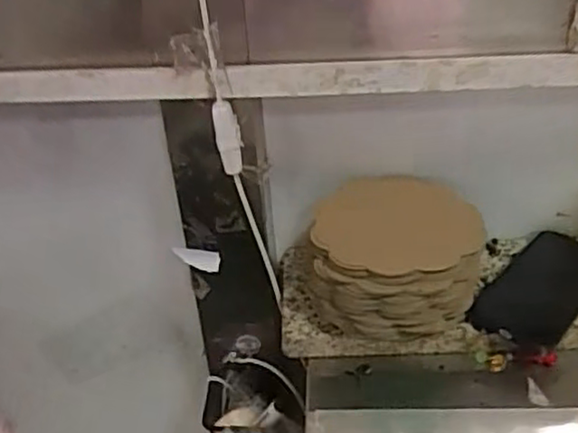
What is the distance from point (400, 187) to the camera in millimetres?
616

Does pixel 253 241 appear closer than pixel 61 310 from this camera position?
Yes

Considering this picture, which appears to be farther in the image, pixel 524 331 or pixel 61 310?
pixel 61 310

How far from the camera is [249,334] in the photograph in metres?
0.680

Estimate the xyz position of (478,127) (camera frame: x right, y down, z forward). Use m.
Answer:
(0.171, -0.080, 0.615)

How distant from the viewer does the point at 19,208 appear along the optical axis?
0.650m

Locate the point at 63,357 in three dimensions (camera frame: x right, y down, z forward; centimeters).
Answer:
(-25.7, 16.2, 79.6)

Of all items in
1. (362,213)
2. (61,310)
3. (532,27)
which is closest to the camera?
(532,27)

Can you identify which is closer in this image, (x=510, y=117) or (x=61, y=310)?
(x=510, y=117)

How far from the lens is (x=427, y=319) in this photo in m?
0.536

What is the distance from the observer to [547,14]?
1.658ft

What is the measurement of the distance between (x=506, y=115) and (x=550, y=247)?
14.1 cm

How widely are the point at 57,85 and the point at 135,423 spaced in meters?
0.454

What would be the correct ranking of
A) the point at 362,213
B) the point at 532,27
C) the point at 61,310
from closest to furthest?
the point at 532,27 < the point at 362,213 < the point at 61,310

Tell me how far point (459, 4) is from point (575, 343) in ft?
0.987

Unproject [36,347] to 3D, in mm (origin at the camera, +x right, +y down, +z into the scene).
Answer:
(-286, 149, 792)

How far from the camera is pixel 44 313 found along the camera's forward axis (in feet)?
2.488

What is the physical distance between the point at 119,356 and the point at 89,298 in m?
0.087

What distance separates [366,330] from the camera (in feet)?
1.803

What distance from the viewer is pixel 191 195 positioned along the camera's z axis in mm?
590

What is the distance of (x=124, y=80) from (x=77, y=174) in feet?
0.498

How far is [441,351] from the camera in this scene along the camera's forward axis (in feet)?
1.917

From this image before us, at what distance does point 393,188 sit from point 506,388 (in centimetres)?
19.8
